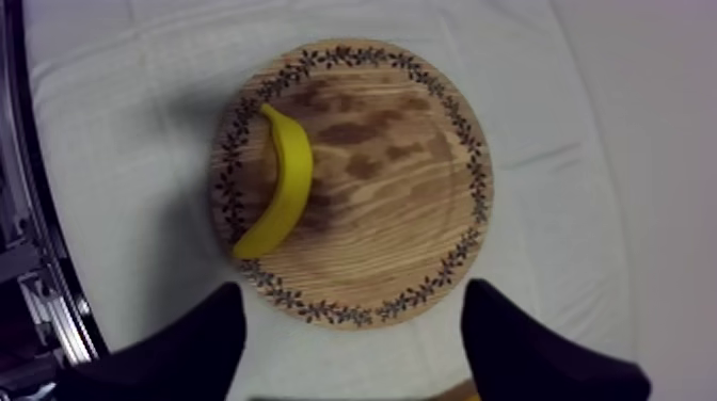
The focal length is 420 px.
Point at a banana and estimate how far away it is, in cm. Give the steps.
Position in the image: (272, 227)
Edge pixels: (264, 254), (291, 119)
Size in the image = √((291 − 264)² + (254 − 119)²) = 138 px
True size ≈ 12.7 cm
Distance from the camera = focal length × true size ÷ size in the image = 420 × 12.7 ÷ 138 = 38.7 cm
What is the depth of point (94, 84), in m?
0.34
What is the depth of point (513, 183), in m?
0.48
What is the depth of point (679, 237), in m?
0.47
